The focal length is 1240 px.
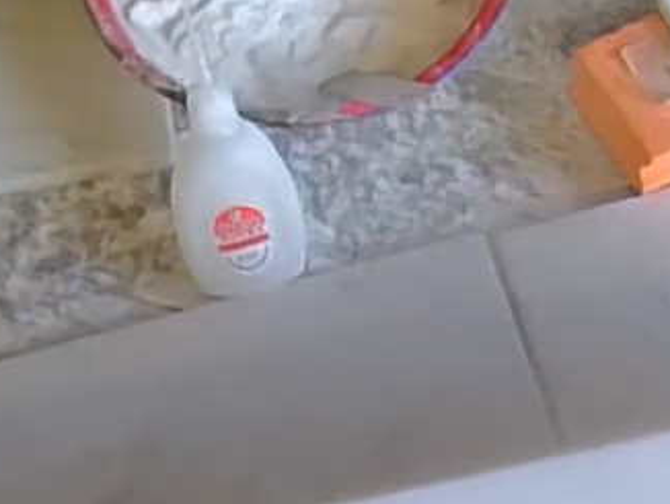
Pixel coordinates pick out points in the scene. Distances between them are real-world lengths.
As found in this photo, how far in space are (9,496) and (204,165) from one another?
5.16 inches

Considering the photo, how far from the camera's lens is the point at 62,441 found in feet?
1.426

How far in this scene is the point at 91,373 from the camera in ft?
1.439

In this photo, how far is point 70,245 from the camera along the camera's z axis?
48.3cm

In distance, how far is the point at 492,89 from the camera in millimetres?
504

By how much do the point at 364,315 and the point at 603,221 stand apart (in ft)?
0.326

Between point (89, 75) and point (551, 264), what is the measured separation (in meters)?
0.197

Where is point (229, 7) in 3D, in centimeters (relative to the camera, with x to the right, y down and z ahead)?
(-4.1, -9.4, 47.7)

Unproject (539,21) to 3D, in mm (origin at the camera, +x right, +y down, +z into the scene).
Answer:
(86, -96, 513)

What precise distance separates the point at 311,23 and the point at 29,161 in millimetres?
123

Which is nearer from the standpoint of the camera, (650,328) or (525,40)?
(650,328)

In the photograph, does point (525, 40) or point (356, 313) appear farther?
point (525, 40)

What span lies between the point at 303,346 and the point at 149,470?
0.225ft

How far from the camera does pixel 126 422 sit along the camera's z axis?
0.439 metres

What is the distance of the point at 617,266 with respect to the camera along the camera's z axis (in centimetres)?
45.8

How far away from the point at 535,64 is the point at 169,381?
19.8 centimetres

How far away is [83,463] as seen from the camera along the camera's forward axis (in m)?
0.435

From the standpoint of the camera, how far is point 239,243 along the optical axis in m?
0.451

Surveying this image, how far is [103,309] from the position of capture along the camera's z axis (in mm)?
470

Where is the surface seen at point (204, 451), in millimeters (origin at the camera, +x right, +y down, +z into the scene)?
(-46, 70, 442)
